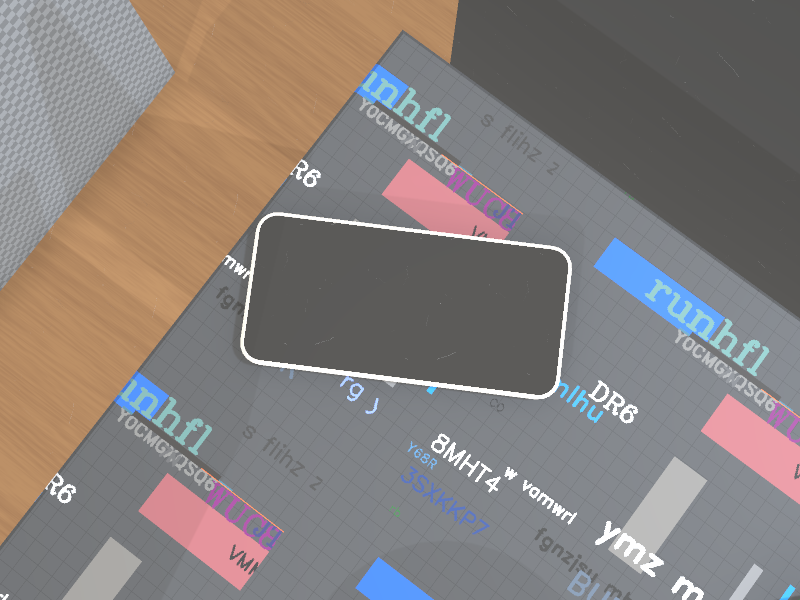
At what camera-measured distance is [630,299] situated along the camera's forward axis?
54.8 centimetres

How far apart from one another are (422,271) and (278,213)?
7.8 centimetres

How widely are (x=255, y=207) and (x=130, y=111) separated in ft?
0.596

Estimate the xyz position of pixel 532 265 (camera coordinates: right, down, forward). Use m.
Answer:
(0.066, -0.017, 0.542)

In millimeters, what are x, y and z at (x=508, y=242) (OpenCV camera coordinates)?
(54, -29, 544)

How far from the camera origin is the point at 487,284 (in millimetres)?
541

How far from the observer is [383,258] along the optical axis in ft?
1.779

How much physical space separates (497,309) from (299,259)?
10.1cm

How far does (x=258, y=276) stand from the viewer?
0.541 metres

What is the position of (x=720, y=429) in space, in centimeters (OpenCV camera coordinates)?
(15.8, 6.4, 54.1)

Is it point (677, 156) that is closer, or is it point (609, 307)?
point (609, 307)

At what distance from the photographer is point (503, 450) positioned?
0.540m

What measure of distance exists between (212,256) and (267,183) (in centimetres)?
10.8

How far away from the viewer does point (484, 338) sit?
1.764 feet

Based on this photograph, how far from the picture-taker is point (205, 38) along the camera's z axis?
1320mm

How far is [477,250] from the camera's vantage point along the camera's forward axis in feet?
1.780

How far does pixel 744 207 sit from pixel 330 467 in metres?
0.318

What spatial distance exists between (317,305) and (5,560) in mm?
196

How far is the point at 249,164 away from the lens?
130.3 centimetres

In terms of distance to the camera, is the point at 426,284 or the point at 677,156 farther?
the point at 677,156
